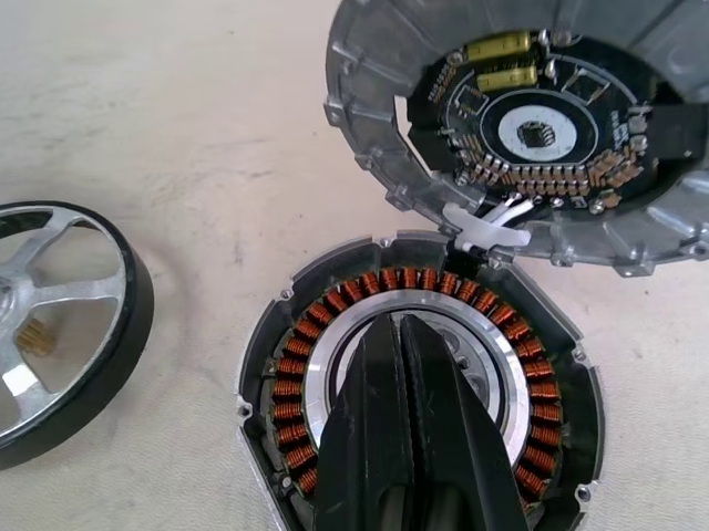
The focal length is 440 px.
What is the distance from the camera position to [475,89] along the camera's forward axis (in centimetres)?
8.3

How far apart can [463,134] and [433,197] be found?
0.075ft

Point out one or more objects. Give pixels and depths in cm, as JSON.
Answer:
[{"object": "circuit board", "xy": [533, 122], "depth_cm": 8.5}]

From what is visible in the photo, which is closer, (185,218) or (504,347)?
(504,347)

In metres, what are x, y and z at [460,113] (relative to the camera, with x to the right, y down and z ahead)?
(0.024, -0.032, 0.091)

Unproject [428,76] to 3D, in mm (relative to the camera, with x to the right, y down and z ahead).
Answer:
(16, -37, 85)

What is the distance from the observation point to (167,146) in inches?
7.52

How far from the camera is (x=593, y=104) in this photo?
0.076m

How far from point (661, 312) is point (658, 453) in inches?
1.92

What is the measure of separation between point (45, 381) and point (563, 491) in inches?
5.95

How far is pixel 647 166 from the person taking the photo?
0.268 ft

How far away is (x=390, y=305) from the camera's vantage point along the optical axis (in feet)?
0.403

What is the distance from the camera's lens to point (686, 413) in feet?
0.426

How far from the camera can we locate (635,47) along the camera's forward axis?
6.0cm

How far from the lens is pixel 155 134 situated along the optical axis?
0.195 m

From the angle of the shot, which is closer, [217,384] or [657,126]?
[657,126]

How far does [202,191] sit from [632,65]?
15.1 cm

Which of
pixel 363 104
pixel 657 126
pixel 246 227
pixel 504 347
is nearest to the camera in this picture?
pixel 657 126
